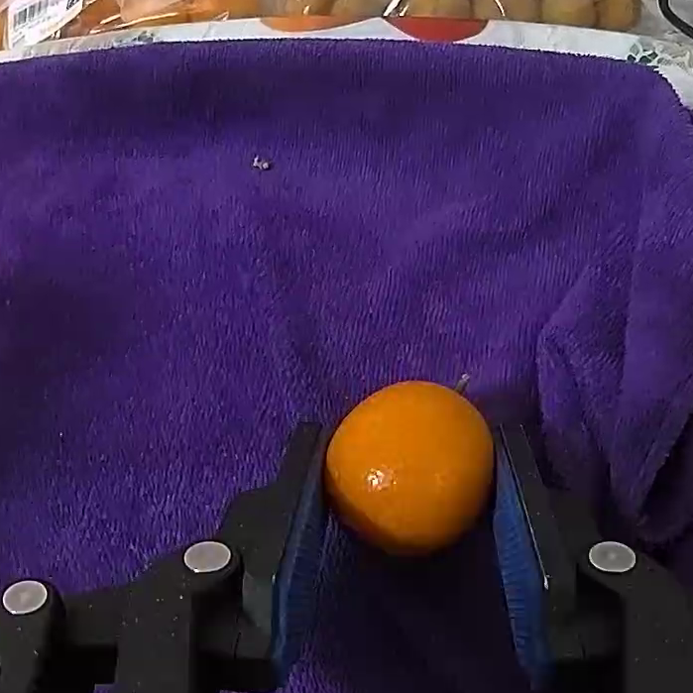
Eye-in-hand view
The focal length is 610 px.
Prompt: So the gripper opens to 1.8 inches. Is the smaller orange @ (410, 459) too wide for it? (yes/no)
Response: no

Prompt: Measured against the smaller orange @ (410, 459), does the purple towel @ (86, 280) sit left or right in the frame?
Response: left

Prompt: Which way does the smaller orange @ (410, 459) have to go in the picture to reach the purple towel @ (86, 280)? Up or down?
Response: up

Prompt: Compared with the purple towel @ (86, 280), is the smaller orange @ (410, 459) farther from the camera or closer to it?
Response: closer

